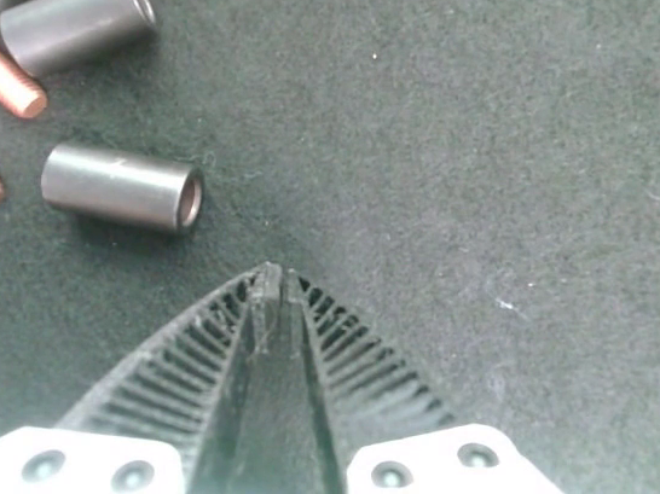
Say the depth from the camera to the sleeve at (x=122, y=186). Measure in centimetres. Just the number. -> 13.4
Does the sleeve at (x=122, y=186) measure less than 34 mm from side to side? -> Yes.
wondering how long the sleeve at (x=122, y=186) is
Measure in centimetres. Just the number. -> 3.9
